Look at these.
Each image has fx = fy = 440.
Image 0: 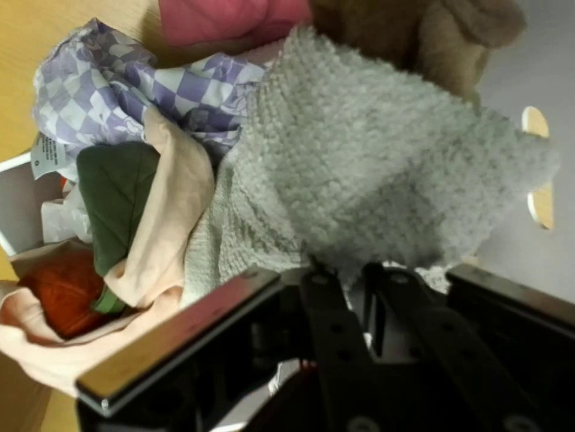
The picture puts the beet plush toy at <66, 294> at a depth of 25.4 cm.
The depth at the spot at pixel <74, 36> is 26.2 cm.
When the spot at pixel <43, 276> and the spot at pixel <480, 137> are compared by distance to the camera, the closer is the spot at pixel <480, 137>.
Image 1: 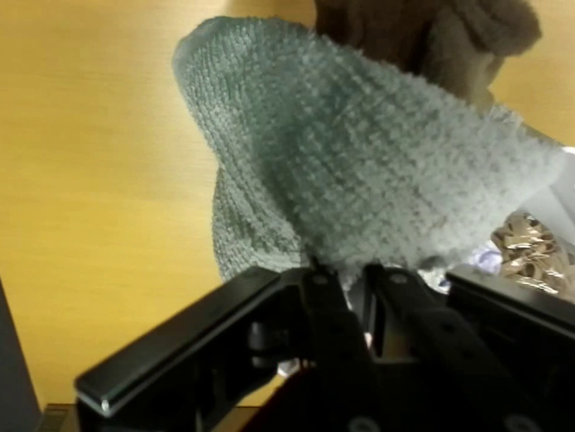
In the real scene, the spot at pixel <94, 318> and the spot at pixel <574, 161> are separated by 66.8 cm, point to point.
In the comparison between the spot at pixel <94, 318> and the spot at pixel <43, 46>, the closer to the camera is the spot at pixel <43, 46>.
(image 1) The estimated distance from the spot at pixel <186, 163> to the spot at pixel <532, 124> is 42.2 cm.
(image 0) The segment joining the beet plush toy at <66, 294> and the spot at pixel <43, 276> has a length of 1.8 cm.
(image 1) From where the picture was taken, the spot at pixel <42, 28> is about 46.9 cm away.
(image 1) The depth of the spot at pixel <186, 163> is 55.6 cm.
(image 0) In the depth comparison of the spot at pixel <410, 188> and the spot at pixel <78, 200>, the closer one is the spot at pixel <410, 188>.
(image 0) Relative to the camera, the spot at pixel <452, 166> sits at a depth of 14.2 cm.
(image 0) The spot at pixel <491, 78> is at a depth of 34.7 cm.
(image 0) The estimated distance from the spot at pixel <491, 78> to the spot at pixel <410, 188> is 25.2 cm.
